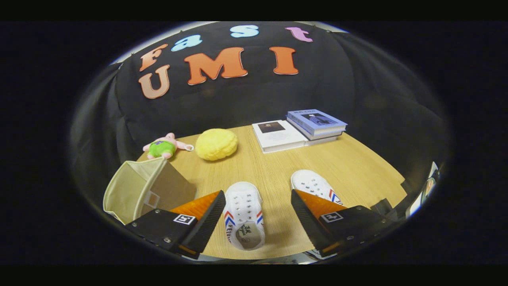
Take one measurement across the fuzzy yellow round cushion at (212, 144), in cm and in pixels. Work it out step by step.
Physical size: about 14.4 cm
Edges: (195, 144), (237, 144)
Apparent size = 237 - 195 = 42 px
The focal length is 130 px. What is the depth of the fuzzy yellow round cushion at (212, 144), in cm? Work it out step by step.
Depth = focal length * physical size / apparent size = 130 * 14.4 / 42 = 44.6 cm
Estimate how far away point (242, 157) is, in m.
0.46
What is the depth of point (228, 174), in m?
0.39
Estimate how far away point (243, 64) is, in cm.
63.0
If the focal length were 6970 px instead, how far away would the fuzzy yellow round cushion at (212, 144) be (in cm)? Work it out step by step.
Depth = focal length * physical size / apparent size = 6970 * 14.4 / 42 = 2389.7 cm
